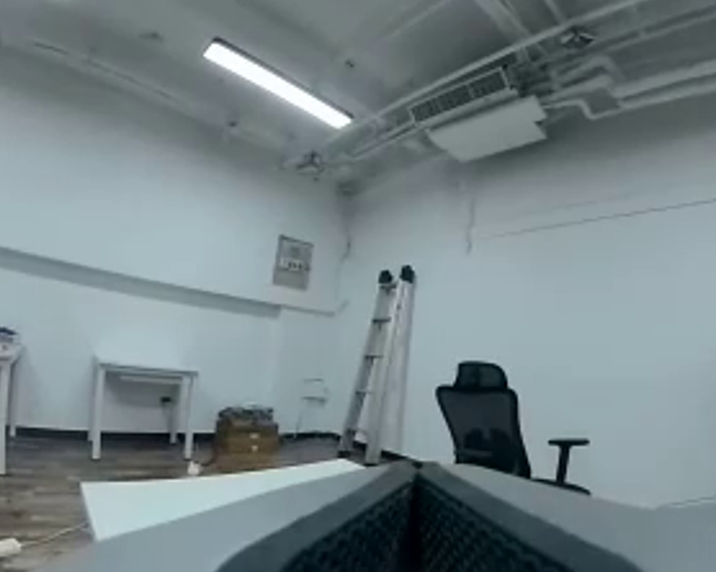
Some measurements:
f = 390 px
* **distance pixel column 650, row 114 to pixel column 418, row 27 (m):** 1.85
* **pixel column 688, row 398 depth (m):** 1.79
* **measured depth of pixel column 312, row 459 (m):** 3.33
* **farther from lens, pixel column 598, row 202 or pixel column 433, row 132:** pixel column 433, row 132
